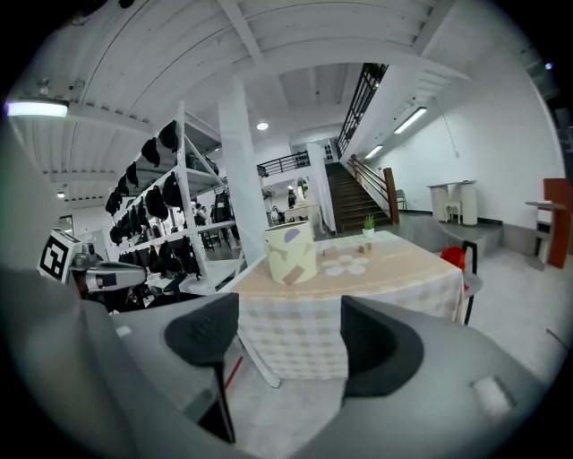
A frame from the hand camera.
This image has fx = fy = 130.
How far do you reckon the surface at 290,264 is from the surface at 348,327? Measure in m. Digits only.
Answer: 0.35
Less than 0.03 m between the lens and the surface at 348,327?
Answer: no
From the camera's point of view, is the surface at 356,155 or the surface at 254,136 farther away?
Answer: surface at 254,136
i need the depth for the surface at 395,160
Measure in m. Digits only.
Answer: 3.36
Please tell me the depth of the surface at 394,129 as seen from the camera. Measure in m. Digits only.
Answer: 2.72
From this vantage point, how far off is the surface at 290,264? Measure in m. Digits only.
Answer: 0.41
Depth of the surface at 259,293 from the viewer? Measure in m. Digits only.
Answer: 0.41
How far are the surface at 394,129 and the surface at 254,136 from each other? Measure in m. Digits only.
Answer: 6.03
